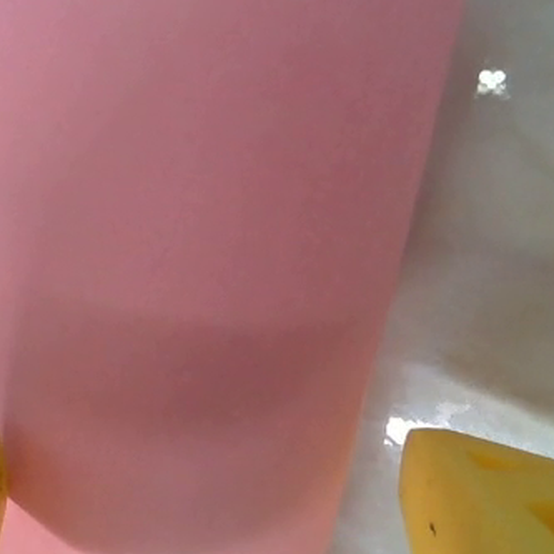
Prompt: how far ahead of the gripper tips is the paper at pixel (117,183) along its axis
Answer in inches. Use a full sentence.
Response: For the fingertips to be even with the paper at pixel (117,183), the arm must advance 0.4 in.

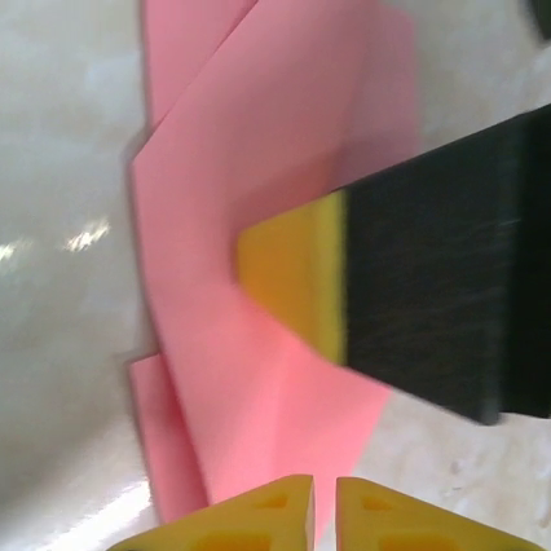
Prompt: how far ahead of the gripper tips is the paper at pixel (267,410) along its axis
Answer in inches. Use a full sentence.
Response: For the fingertips to be even with the paper at pixel (267,410), the arm must advance 1.7 in.

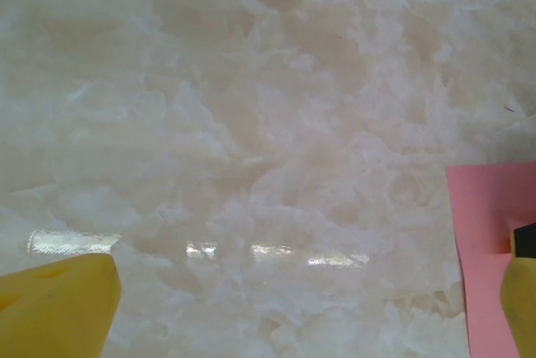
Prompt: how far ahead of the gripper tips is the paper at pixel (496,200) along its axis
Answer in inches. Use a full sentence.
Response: For the fingertips to be even with the paper at pixel (496,200), the arm must advance 8.1 in.

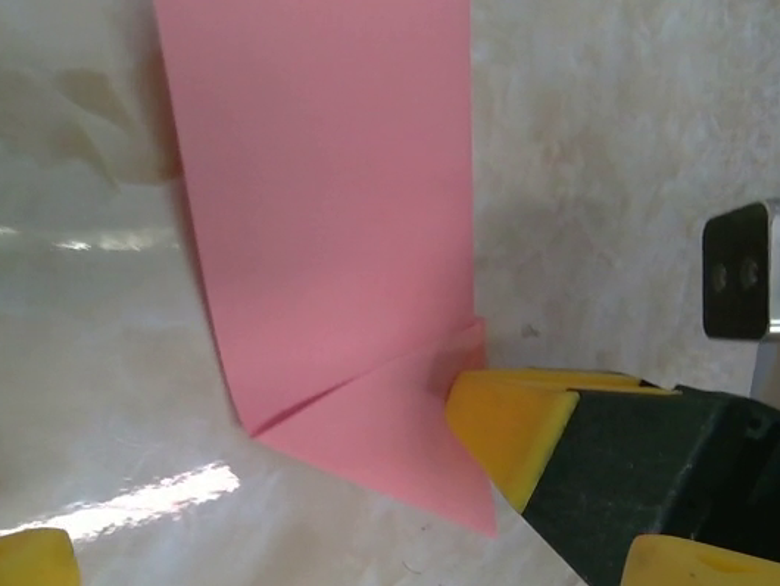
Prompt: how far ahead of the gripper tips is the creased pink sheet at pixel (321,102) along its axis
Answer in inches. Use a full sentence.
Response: For the fingertips to be even with the creased pink sheet at pixel (321,102), the arm must advance 3.3 in.

